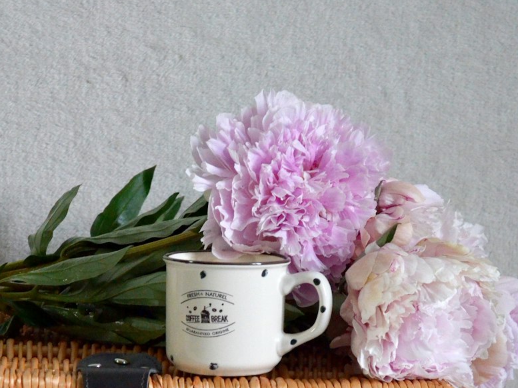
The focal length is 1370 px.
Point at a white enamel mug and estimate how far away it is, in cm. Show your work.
Location: (234, 311)
Edge pixels: (166, 317), (331, 304)
Size in pixels = sqrt((331 - 166)^2 + (317 - 304)^2) = 166 px
True size: about 10.2 cm
Depth = focal length * true size / size in pixels = 1370 * 10.2 / 166 = 84.2 cm
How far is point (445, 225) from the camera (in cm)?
87.4
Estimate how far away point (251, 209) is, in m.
0.86
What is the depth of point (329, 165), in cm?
85.3
